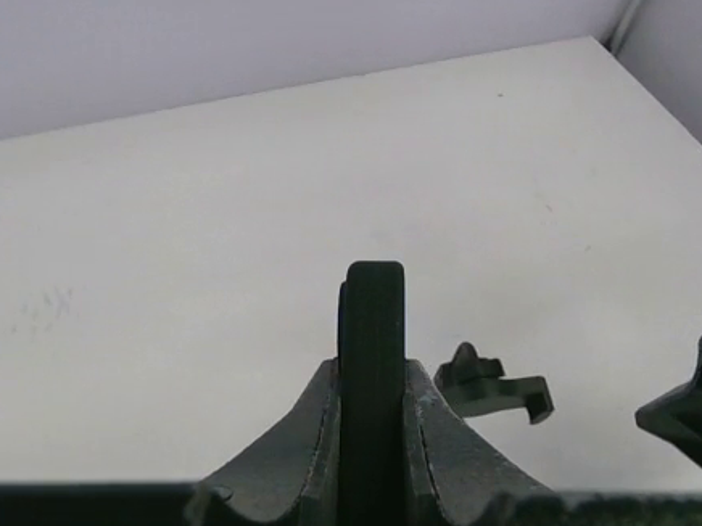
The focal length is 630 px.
1. From the camera's point of view, is the point at [216, 229] more than 100 centimeters away?
no
2. From the camera's point of view, is the point at [467, 24] more than 40 centimeters away?
yes
3. From the camera's point of view, is the point at [680, 132] more than 100 centimeters away?
no
4. From the camera's point of view, is the point at [171, 361] more than 100 centimeters away?
no
5. From the camera's point of view, is the point at [160, 341] more than 100 centimeters away?
no
